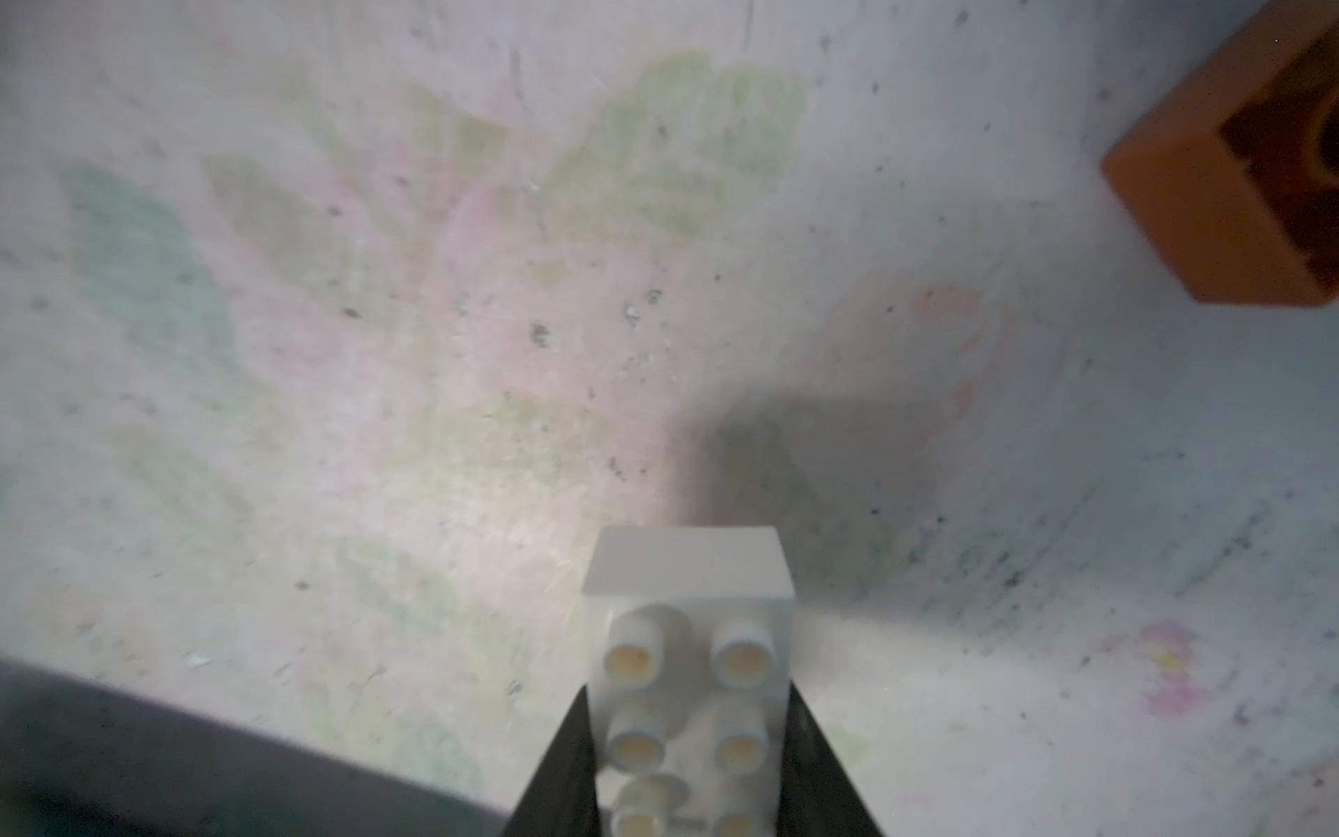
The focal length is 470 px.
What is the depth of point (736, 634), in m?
0.069
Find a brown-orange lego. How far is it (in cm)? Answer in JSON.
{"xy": [1224, 169], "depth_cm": 6.6}
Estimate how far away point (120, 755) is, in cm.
14.5
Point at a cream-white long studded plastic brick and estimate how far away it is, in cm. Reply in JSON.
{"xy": [685, 594], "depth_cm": 7.0}
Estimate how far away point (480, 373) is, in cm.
10.4
